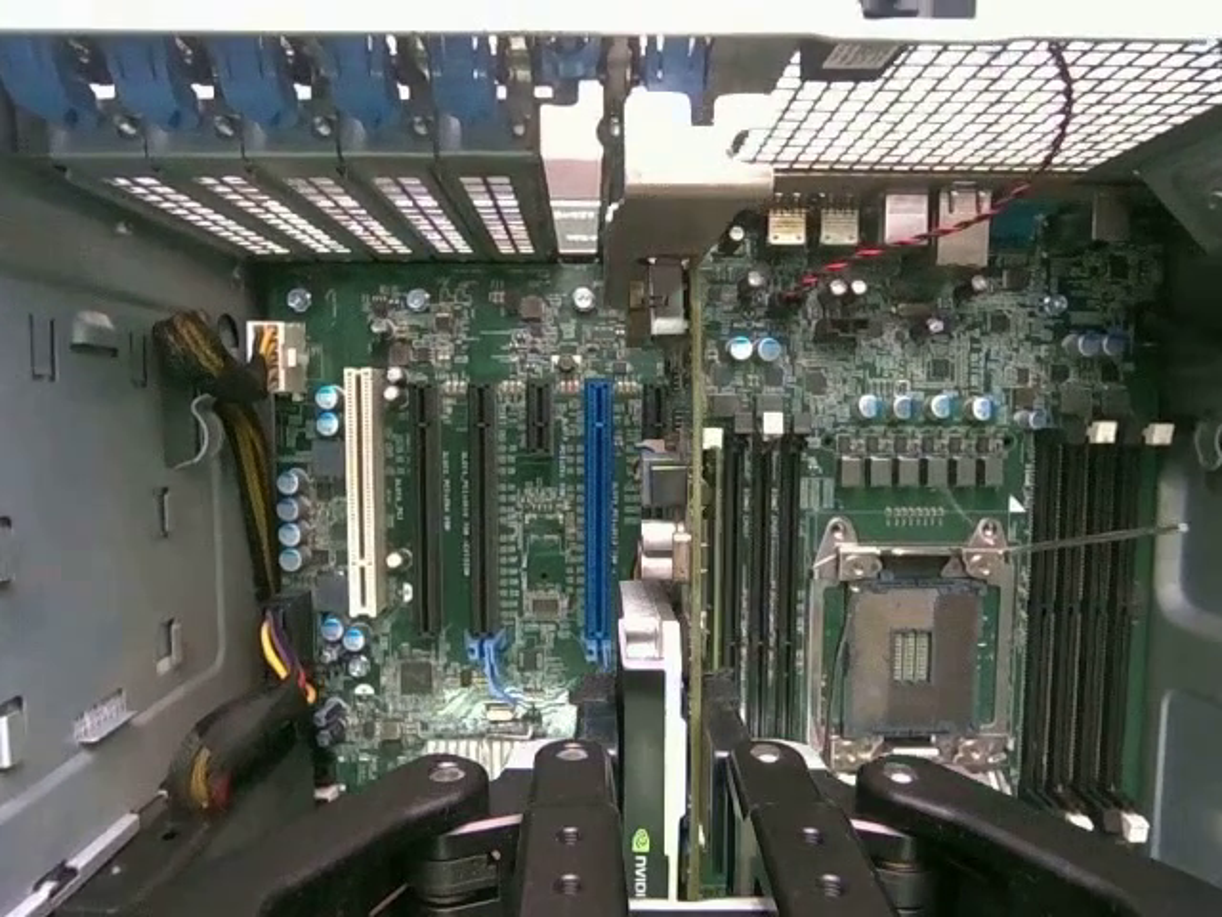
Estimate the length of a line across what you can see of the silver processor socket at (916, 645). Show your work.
Real size ≈ 7.6 cm
Edge pixels: (810, 644), (1013, 646)
Size in the image = √((1013 - 810)² + (646 - 644)²) = 203 px
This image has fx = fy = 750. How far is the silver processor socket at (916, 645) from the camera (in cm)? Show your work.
Distance from the camera = focal length × real size / size in the image = 750 × 7.6 / 203 = 28.1 cm
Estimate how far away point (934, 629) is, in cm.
27.6
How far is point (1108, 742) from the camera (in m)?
0.278
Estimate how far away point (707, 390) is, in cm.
27.0
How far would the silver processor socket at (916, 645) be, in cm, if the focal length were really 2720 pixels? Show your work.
Distance from the camera = focal length × real size / size in the image = 2720 × 7.6 / 203 = 101.8 cm
